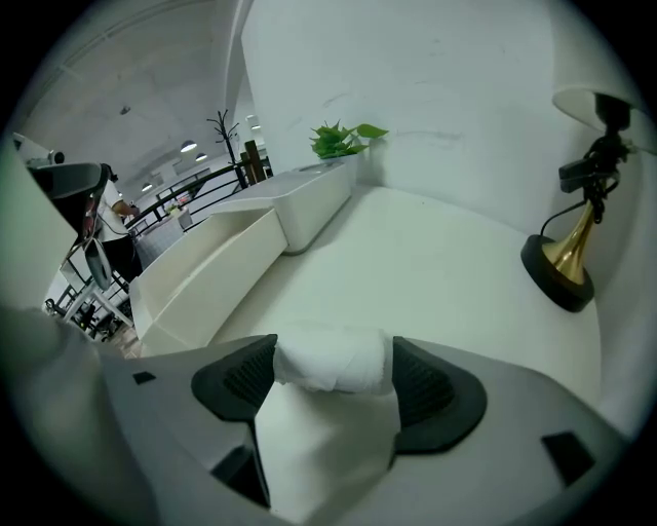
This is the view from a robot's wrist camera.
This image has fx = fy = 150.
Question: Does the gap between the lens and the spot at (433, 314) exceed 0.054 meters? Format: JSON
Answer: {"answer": true}

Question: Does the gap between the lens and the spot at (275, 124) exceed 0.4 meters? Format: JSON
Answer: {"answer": true}

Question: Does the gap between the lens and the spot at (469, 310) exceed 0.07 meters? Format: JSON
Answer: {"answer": true}

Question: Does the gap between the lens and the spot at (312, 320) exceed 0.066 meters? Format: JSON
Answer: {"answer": true}

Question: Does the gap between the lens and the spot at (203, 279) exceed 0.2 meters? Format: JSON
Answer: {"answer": false}

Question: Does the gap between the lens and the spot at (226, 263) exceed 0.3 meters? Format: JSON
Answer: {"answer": false}

